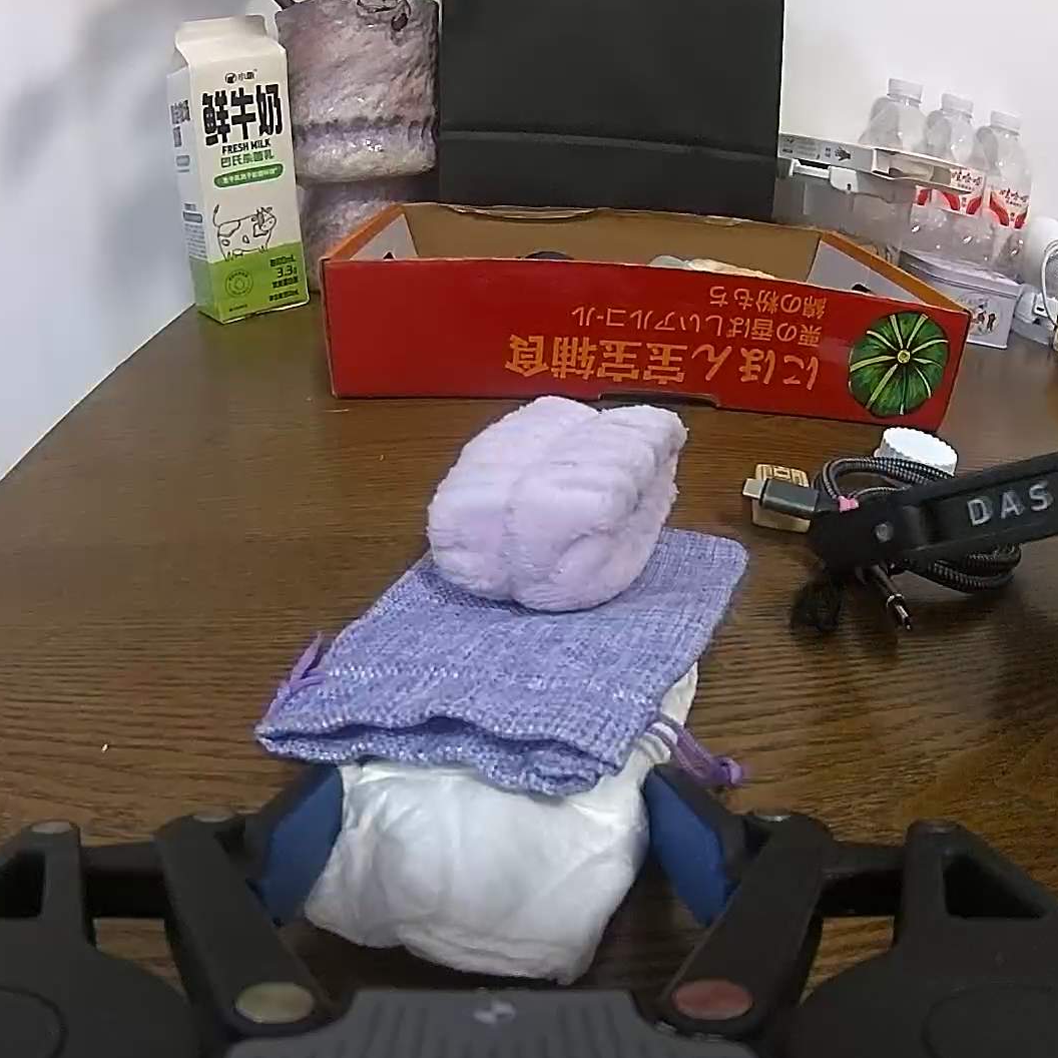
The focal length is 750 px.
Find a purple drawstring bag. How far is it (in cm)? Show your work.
Location: (443, 673)
Endpoints: (275, 698), (700, 653)
Apparent size = sqrt((700 - 275)^2 + (698 - 653)^2) = 427 px
Real size ≈ 9.9 cm
Distance from the camera = focal length * real size / apparent size = 750 * 9.9 / 427 = 17.4 cm
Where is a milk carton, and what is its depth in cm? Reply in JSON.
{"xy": [226, 85], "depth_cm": 39.0}
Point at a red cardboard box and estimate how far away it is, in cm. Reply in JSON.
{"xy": [438, 302], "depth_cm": 32.1}
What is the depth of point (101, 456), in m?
0.319
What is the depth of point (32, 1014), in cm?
4.9
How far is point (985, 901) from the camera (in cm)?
7.4
